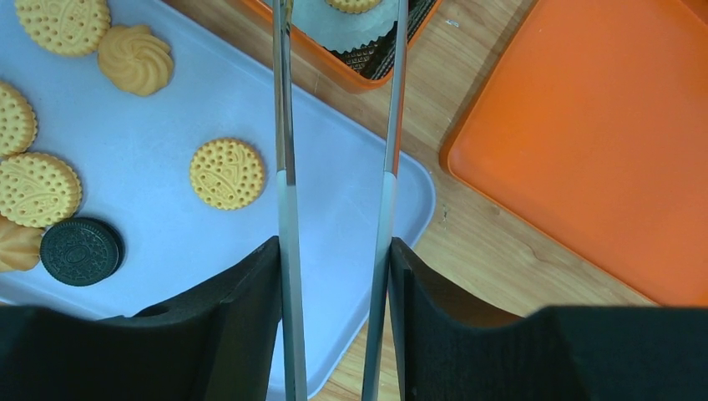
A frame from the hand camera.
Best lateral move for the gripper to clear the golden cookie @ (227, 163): right.
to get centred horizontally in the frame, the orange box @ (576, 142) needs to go left.
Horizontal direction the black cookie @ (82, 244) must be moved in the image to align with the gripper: right.
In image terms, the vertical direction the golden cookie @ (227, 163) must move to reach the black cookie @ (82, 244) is down.
